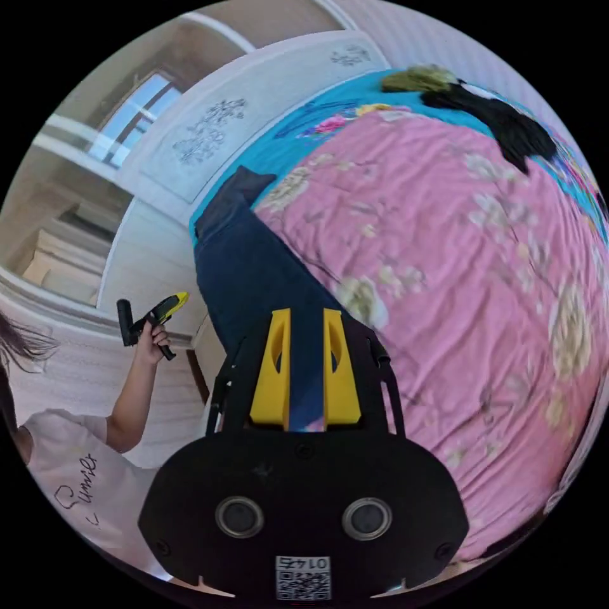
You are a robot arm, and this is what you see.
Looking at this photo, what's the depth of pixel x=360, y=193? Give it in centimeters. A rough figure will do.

40 cm

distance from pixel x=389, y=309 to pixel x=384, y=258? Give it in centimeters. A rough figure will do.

11 cm

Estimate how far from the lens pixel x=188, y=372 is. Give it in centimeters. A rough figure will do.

174 cm

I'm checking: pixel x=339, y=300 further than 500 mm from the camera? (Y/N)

N

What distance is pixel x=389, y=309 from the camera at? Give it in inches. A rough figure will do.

12 in

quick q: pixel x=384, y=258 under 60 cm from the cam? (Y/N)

Y

